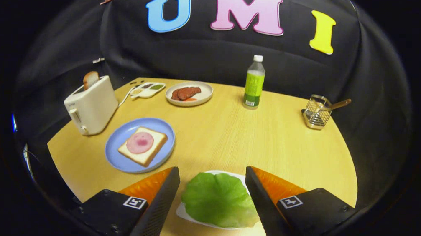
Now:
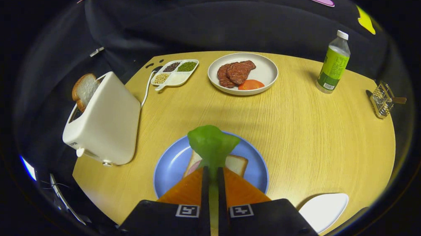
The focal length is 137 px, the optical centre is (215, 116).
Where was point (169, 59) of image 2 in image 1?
[147, 80]
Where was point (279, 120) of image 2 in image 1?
[199, 121]
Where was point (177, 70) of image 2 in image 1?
[149, 88]
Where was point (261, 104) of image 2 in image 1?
[192, 112]
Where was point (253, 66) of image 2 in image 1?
[199, 91]
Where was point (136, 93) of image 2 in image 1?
[118, 98]
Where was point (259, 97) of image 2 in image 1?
[193, 108]
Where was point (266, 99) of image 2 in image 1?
[197, 109]
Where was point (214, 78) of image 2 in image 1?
[169, 94]
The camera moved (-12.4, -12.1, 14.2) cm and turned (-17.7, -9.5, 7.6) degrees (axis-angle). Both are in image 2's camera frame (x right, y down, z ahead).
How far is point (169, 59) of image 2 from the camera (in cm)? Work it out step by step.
Same point in image 1: (147, 80)
Lens distortion: too large to triangulate
Depth by eye ≈ 55.9 cm
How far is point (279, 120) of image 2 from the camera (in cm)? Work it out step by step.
Same point in image 1: (199, 121)
Lens distortion: too large to triangulate
Depth by eye ≈ 27.8 cm
